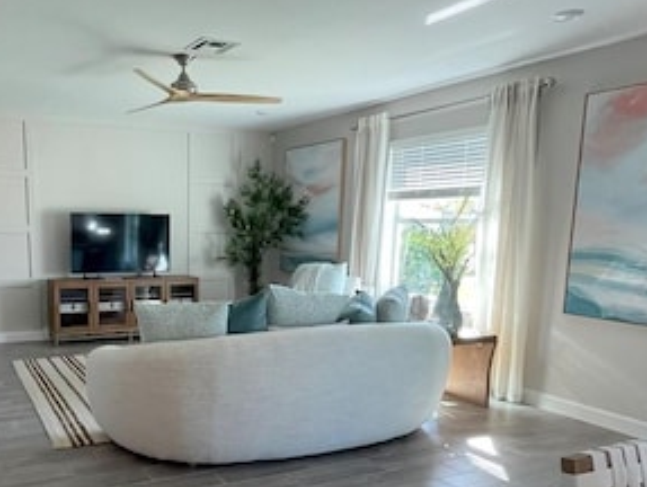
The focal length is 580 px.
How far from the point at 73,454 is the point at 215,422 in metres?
0.92

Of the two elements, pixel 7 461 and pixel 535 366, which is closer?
pixel 7 461

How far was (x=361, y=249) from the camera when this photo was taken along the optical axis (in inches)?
245

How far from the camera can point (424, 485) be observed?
125 inches

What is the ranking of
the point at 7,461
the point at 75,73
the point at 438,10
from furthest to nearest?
the point at 75,73 → the point at 438,10 → the point at 7,461

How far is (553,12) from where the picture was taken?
12.6 feet

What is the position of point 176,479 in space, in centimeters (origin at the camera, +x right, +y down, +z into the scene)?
(-80, 129, 293)

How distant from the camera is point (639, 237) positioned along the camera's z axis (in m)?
4.25

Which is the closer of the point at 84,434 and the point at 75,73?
the point at 84,434

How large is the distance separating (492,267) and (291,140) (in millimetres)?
3425

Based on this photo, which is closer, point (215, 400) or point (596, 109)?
point (215, 400)

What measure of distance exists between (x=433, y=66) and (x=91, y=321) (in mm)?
4263

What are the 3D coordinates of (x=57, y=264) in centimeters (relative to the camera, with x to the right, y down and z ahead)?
(-313, 24, 626)

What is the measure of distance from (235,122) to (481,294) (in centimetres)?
362

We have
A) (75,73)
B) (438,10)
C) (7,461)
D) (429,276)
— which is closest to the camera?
(7,461)

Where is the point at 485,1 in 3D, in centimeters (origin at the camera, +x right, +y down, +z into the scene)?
(79, -126, 357)

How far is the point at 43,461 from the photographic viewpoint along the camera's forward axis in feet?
9.60

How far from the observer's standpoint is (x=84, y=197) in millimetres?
6460

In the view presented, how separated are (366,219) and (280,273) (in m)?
1.93

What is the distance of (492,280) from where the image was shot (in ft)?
16.4

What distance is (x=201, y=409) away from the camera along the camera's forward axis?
2.97 metres

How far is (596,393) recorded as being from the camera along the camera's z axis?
14.7 feet

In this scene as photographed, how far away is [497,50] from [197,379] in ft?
10.3
